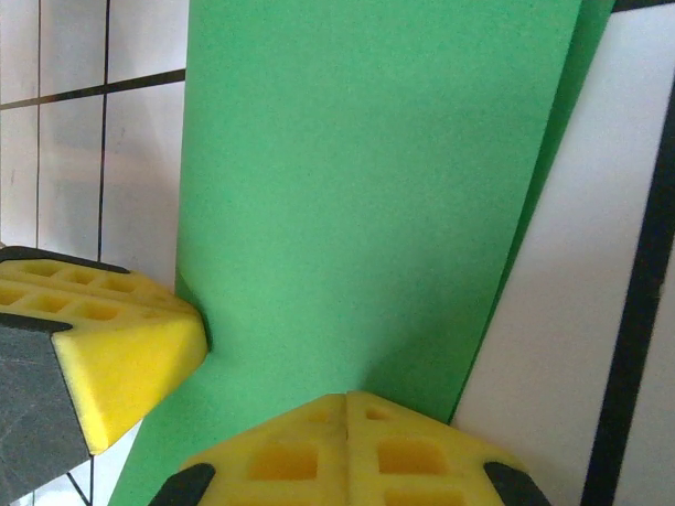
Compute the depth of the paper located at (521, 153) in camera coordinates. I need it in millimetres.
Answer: about 71 mm
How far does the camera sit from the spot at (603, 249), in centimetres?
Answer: about 6 cm
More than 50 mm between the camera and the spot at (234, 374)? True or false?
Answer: true
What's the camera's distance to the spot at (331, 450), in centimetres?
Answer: about 7 cm
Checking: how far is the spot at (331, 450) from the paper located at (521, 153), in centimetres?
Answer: about 6 cm
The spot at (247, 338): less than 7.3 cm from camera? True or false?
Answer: false
